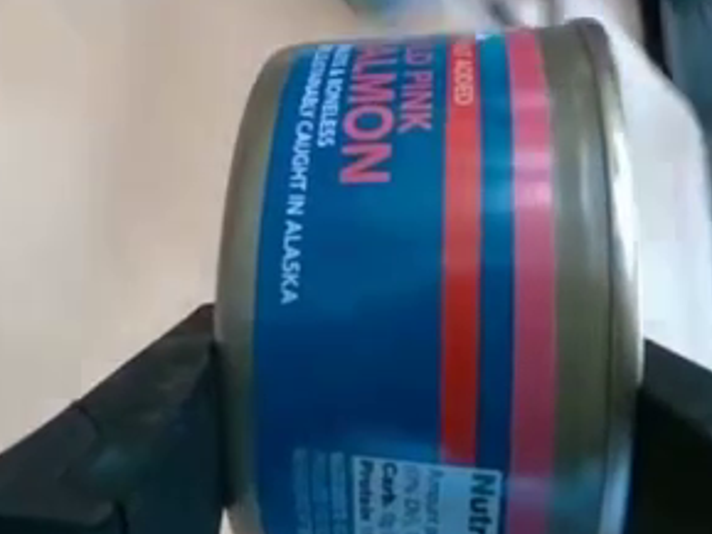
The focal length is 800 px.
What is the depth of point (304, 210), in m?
0.086
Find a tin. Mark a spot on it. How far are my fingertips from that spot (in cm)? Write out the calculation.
Where the fingertips would meet: at (392, 350), depth ~ 10.9 cm
Tin: at (429, 333), depth ~ 8.1 cm
Forward = object depth - fingertip depth = 8.1 - 10.9 = -2.8 cm
Right of the fingertips ~ 0.1 cm
Down from the fingertips ~ -0.6 cm
Straight-line distance = sqrt(forward**2 + right**2 + down**2) = sqrt((-2.8)**2 + 0.1**2 + (-0.6)**2) = 2.9 cm
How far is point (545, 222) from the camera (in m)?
0.081
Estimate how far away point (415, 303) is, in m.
0.081
